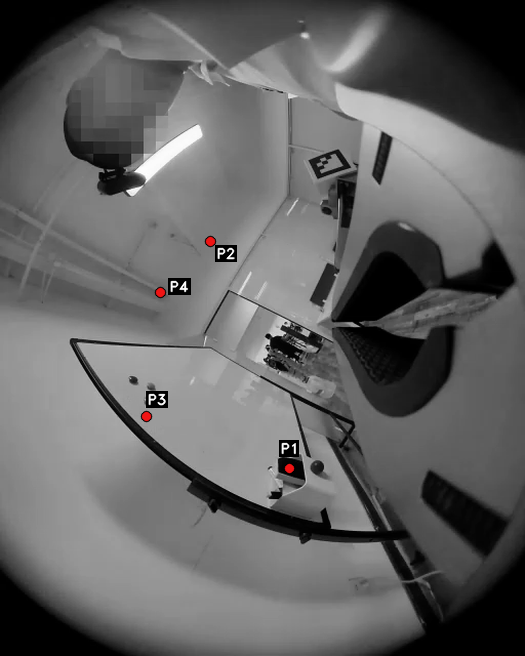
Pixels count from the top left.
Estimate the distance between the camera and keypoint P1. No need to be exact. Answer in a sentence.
The photo places keypoint P1 at a depth of 0.3 metres.
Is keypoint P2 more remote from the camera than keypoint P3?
Yep.
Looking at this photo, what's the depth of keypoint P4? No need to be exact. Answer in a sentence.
The photo places keypoint P4 at a depth of 2.4 metres.
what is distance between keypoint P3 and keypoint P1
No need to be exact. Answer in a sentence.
The distance of keypoint P3 from keypoint P1 is about 0.4 metres.
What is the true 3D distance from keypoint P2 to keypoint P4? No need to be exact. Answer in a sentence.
A string stretched from keypoint P2 to keypoint P4 would measure 1.3 metres.
